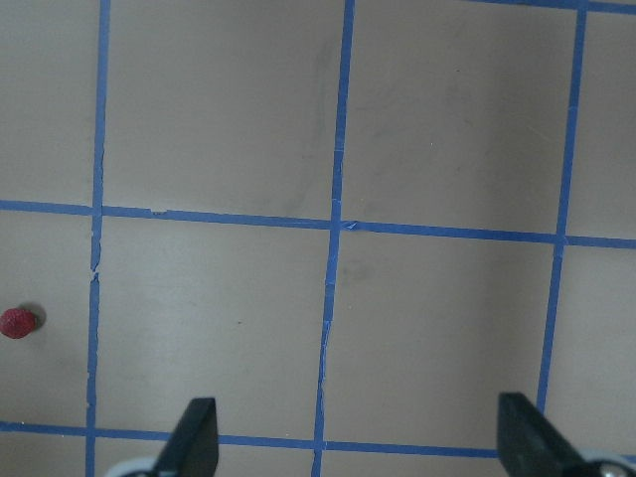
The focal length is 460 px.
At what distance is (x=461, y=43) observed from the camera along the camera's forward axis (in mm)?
460

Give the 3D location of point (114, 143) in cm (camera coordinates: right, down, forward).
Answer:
(-20.5, -9.7, 46.2)

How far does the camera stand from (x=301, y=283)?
476mm

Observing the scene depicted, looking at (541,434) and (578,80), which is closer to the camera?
(541,434)

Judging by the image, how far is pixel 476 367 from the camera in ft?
1.596

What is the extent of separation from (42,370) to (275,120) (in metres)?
0.354

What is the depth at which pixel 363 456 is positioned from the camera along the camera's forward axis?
1.615ft

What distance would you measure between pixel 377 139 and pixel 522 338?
0.258 metres

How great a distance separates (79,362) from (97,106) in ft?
0.860

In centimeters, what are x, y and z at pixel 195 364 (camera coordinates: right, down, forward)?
(-12.9, 12.9, 48.1)

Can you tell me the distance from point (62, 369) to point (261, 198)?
0.274 metres

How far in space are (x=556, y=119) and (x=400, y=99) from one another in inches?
6.31

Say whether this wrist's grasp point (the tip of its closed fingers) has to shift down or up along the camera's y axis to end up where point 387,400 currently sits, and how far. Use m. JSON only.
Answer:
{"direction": "down", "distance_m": 0.112}

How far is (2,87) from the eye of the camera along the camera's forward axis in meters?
0.455

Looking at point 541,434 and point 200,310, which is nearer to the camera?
point 541,434

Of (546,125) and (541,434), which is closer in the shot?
(541,434)

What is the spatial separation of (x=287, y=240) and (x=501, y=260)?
0.222 m

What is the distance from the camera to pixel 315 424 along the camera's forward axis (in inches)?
19.23

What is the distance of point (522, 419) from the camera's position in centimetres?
12.7

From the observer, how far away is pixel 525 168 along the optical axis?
47.1cm

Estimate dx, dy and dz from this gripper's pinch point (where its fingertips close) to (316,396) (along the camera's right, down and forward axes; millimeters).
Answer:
(-15, 106, 326)

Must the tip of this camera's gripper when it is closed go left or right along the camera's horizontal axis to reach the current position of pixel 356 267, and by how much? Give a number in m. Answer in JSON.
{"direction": "right", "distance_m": 0.026}

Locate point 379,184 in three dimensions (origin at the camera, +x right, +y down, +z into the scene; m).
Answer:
(0.061, -0.057, 0.470)

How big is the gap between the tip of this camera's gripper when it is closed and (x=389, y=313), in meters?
0.326

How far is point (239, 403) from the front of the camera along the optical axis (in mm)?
485
